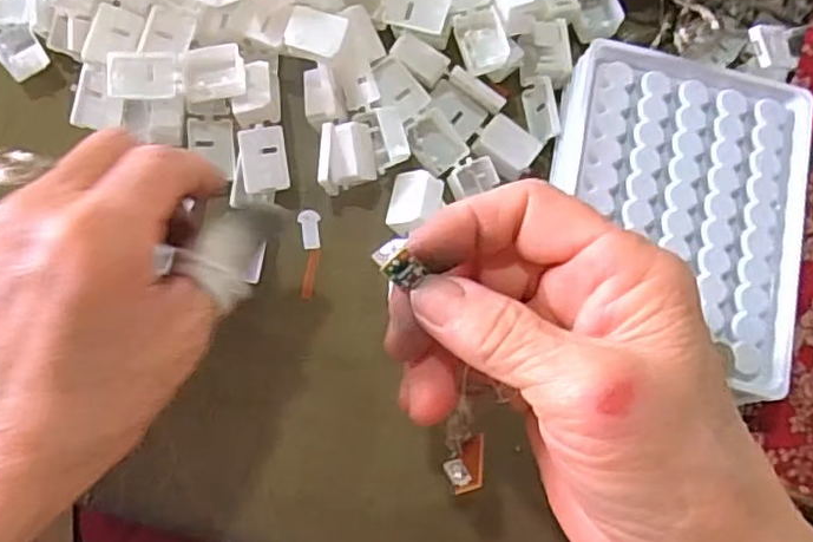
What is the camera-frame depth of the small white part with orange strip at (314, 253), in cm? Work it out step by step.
Edges: (308, 209), (308, 298)
Real size across the view ≈ 3.8 cm
Size in pixels = 298 - 209 = 89 px
Focal length ≈ 700 px
Distance = focal length × real size / size in pixels = 700 × 3.8 / 89 = 29.9 cm
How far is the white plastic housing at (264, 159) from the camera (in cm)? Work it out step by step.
Edges: (258, 126), (267, 192)
Real size across the view ≈ 2.9 cm
Size in pixels = √((267 - 258)² + (192 - 126)²) = 67 px
Distance = focal length × real size / size in pixels = 700 × 2.9 / 67 = 30.3 cm
